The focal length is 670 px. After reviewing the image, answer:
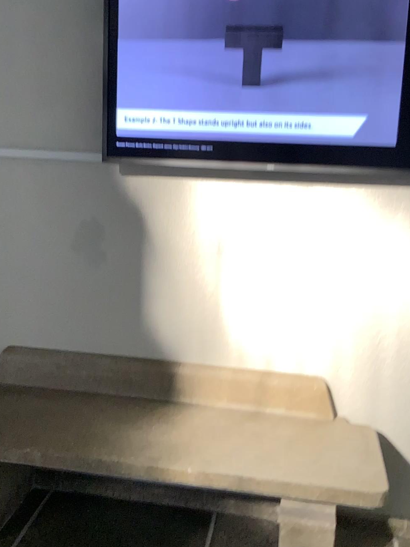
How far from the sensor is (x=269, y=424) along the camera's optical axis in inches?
98.3

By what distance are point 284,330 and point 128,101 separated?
1044 mm

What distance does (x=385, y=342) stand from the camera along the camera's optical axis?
2.55 metres

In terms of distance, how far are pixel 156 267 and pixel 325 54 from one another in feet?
3.29

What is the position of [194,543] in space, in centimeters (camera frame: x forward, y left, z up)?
(253, 4, -99)

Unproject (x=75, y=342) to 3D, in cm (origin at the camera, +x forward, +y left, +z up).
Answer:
(275, 53, -28)

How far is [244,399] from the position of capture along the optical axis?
8.62 feet

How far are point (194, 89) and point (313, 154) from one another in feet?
1.58

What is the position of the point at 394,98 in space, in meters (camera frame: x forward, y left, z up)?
(2.28, -0.64, 0.59)

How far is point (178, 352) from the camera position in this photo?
8.85 feet

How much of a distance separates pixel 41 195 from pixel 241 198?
0.80 meters

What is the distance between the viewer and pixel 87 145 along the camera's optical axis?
2.55 meters

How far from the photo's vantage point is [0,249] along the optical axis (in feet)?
8.88

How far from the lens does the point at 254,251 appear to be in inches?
101

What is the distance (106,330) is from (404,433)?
48.0 inches

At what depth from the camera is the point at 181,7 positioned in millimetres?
2324

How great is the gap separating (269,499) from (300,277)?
2.64ft

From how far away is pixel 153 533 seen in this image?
101 inches
